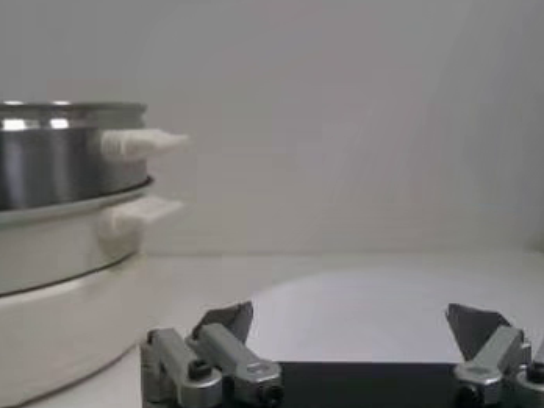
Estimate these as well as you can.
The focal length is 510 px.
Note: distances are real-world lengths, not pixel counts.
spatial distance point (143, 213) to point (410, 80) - 476 mm
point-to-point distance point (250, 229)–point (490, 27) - 468 mm
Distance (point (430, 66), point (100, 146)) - 512 mm
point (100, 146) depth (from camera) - 415 mm
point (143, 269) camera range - 500 mm
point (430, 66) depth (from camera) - 733 mm
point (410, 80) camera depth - 739 mm
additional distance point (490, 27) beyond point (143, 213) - 286 mm
